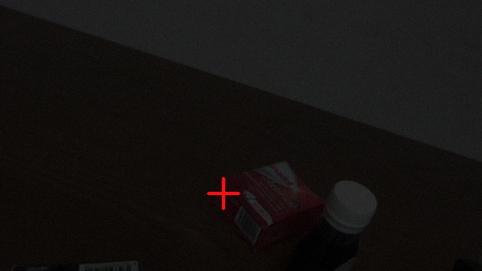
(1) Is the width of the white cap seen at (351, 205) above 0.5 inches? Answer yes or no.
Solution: yes
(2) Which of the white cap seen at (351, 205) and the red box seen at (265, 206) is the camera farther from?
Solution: the red box
